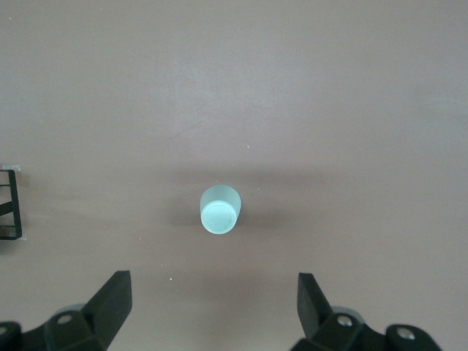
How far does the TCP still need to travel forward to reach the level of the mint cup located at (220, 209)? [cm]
The mint cup located at (220, 209): 27.6 cm.
